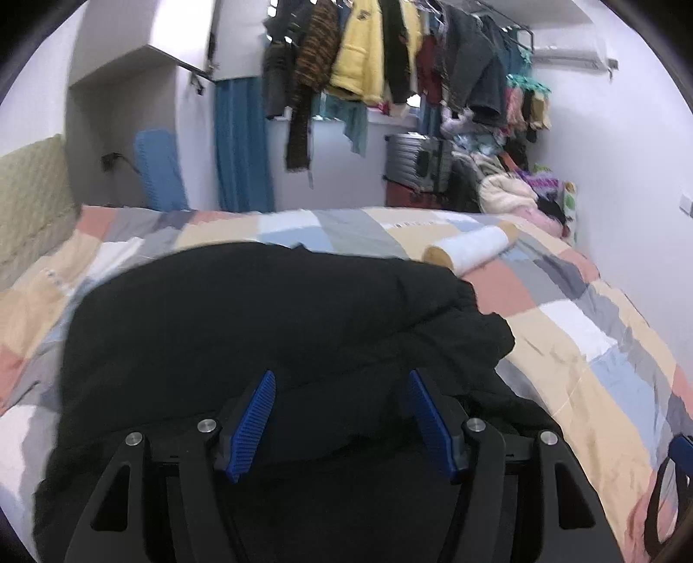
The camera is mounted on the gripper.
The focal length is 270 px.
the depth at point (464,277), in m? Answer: around 0.500 m
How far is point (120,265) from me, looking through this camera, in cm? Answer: around 51.0 cm
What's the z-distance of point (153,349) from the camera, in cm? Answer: around 14.3 cm
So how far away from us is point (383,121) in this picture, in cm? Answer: around 183.5 cm
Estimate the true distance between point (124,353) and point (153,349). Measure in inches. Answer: around 1.1 in
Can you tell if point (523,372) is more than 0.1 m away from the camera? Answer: yes
